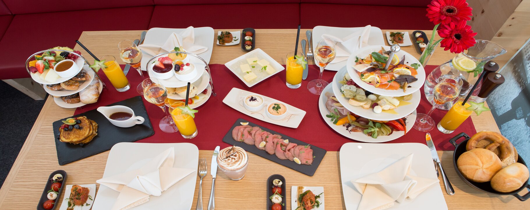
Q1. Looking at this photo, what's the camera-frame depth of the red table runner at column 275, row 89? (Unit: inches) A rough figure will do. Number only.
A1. 48

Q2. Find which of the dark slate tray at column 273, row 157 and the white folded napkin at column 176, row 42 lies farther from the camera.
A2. white folded napkin

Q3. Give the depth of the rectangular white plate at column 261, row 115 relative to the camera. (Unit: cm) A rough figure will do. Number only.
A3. 112

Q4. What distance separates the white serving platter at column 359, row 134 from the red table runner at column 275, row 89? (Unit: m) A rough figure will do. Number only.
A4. 0.33

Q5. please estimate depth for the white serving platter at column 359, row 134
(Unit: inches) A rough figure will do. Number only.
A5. 42

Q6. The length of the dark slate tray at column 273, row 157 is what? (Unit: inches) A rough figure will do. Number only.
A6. 12

